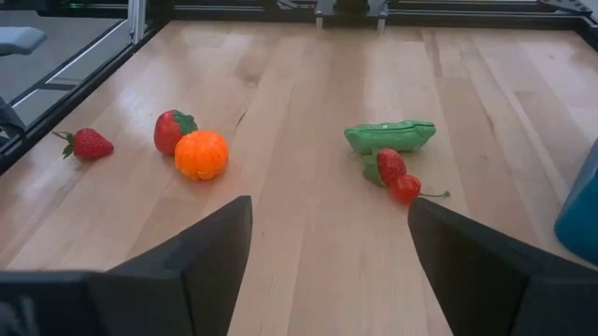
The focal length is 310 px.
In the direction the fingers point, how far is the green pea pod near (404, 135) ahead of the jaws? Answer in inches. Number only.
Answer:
8
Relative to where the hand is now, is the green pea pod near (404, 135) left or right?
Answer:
right
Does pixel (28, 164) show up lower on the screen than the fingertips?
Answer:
no
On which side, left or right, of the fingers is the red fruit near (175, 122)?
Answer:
left
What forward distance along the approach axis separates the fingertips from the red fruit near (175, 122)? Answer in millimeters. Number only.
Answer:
212
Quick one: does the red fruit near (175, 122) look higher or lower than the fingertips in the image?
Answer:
higher
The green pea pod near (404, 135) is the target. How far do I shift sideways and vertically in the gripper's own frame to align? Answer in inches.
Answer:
right 4, down 1
